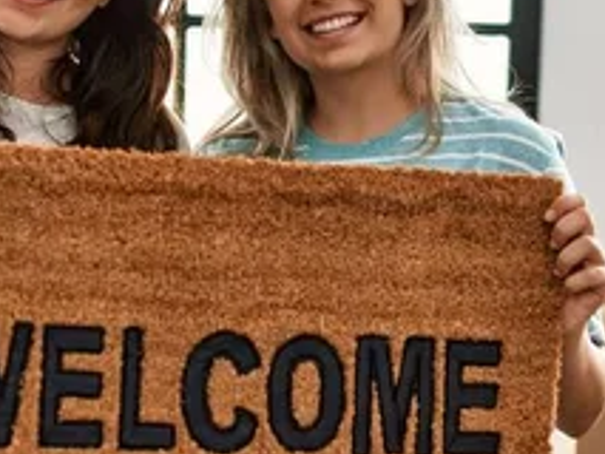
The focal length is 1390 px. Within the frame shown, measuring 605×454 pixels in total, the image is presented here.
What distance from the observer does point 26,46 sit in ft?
4.25

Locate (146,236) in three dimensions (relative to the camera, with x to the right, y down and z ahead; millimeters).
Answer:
(-127, 8, 1134)

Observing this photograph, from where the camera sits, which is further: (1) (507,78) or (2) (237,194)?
(1) (507,78)

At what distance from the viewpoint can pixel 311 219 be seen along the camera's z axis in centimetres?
115

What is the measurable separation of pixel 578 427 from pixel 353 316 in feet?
0.96

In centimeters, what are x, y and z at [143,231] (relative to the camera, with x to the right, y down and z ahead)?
(-13, 0, 113)

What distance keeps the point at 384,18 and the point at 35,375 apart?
0.46 metres

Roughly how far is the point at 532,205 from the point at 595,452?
0.84 m

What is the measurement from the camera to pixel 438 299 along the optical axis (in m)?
1.17

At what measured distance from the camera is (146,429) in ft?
3.72

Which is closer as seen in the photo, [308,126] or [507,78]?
[308,126]

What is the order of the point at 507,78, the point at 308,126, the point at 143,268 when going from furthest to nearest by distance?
the point at 507,78 > the point at 308,126 > the point at 143,268

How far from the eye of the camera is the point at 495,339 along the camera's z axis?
1.17 m

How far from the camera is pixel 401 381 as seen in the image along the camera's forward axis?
3.82ft

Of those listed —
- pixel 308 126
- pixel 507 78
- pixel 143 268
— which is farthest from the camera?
pixel 507 78

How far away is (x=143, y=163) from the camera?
1.13 m

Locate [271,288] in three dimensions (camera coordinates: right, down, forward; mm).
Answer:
(-26, 51, 1148)

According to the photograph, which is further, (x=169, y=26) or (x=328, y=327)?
(x=169, y=26)

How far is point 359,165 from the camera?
1.15 metres

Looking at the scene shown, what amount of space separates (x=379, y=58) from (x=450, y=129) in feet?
0.31

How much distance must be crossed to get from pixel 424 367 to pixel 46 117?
1.40 feet

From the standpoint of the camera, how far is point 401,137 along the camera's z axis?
1305 millimetres

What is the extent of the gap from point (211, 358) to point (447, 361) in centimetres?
20
